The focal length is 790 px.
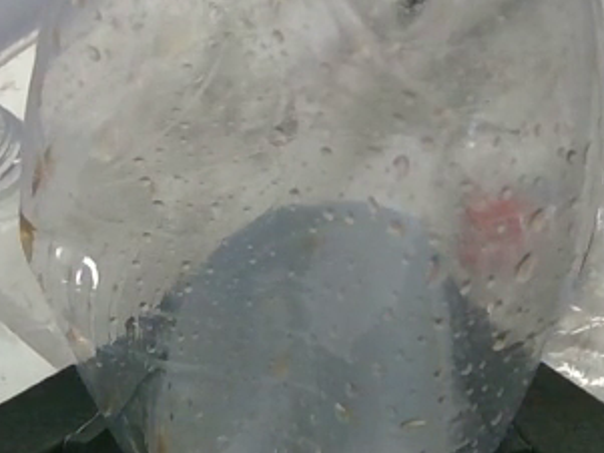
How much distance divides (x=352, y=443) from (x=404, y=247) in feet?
0.057

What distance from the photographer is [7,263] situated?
0.323 meters

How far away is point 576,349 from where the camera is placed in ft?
1.475

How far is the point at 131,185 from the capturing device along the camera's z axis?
67 millimetres

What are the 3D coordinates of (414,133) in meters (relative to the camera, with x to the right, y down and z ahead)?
(0.009, -0.007, 0.062)

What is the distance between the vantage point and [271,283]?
6.4 centimetres

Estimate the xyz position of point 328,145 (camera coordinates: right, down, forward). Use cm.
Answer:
(0.2, -0.6, 6.1)

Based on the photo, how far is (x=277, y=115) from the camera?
0.062 metres

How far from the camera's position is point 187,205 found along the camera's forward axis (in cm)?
6.5

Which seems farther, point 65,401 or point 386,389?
point 65,401

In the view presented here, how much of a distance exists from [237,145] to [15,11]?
64.5 cm

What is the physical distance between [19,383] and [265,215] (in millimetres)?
482

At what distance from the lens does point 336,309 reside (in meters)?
0.063

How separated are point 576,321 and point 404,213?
1.416 feet

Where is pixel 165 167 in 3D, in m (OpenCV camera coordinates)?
(-0.011, -0.005, 0.065)

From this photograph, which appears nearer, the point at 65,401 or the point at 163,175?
the point at 163,175

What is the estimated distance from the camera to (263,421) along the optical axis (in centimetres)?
6.7

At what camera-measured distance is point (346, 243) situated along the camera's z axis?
62 mm
